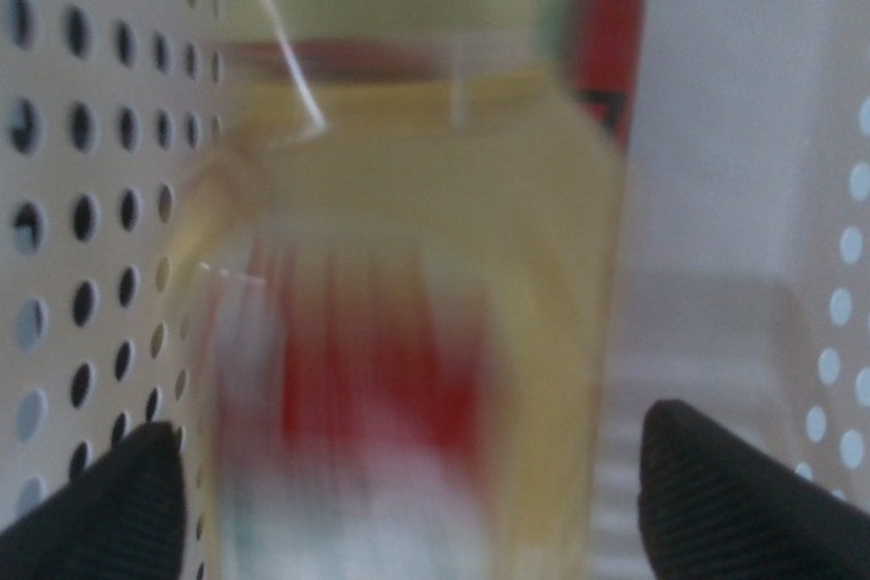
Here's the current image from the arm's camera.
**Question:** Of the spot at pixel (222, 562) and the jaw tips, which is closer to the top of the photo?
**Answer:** The jaw tips

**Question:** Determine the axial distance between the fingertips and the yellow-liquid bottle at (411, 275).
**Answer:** Approximately 100 millimeters

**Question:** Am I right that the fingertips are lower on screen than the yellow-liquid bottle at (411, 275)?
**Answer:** Yes

